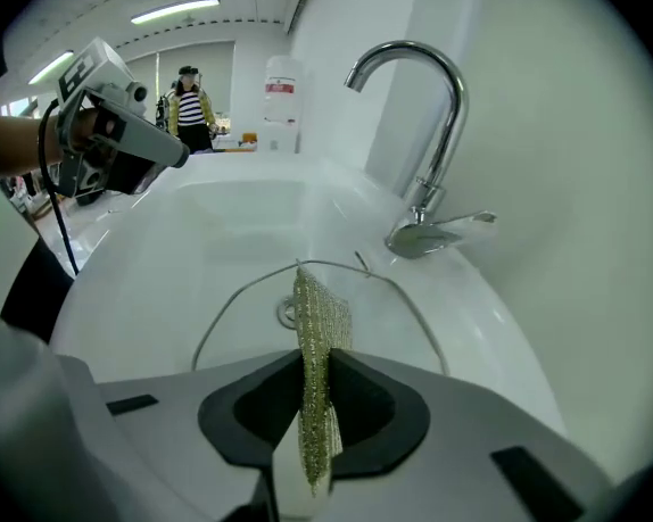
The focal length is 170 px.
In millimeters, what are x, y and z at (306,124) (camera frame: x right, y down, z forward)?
(-117, -875, 936)

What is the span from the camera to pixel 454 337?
0.554 ft

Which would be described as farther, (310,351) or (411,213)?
(411,213)

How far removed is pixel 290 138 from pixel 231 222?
1081mm

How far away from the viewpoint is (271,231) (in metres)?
0.43

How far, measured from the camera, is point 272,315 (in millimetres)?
292

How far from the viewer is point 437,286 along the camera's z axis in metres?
0.21

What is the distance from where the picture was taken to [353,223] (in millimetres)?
296

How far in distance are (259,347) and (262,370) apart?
0.21 m

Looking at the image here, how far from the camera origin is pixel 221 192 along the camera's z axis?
1.197ft

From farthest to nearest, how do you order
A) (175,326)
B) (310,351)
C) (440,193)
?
1. (175,326)
2. (440,193)
3. (310,351)

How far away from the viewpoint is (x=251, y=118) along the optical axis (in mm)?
1024

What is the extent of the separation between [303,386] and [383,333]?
0.14m

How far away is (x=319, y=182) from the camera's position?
1.385 ft

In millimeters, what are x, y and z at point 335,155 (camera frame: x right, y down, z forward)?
(33, -373, 555)

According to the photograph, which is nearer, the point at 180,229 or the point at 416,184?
the point at 416,184

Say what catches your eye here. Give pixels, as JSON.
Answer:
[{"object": "person", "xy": [188, 100]}]

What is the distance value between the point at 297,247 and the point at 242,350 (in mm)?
256
